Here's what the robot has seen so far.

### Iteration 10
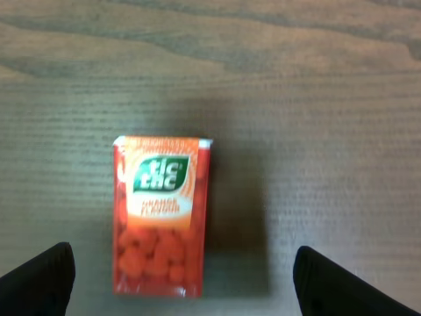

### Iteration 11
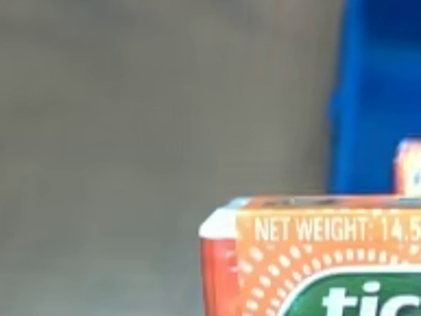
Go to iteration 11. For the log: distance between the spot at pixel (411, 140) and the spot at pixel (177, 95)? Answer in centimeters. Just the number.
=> 12.5
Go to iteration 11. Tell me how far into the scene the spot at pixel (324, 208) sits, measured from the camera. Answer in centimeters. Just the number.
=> 7.9
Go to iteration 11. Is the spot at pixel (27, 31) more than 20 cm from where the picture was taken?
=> yep
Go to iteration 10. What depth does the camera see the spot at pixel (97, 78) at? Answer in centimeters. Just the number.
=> 11.7
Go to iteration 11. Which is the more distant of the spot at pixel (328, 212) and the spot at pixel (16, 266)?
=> spot at pixel (16, 266)
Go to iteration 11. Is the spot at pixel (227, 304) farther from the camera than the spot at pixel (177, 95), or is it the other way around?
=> spot at pixel (177, 95)
